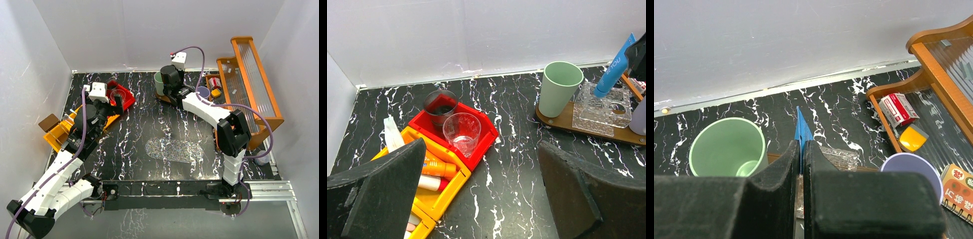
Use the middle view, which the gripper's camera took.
range to the yellow bin at (x=449, y=186): 15.8 in
the surface at (x=544, y=225) depth estimate: 15.5 in
the orange tube at (x=434, y=167) vs the dark cup at (x=440, y=106) closest: the orange tube
distance the green cup at (x=561, y=88) to the white tube at (x=392, y=135): 14.7 in
lens-to-surface at (x=533, y=96) distance: 24.0 in
camera range to the wooden tray at (x=561, y=123): 20.1 in
the green cup at (x=561, y=88) distance to camera: 16.5 in
farther item, the surface at (x=396, y=74) vs the surface at (x=343, y=11): the surface at (x=396, y=74)
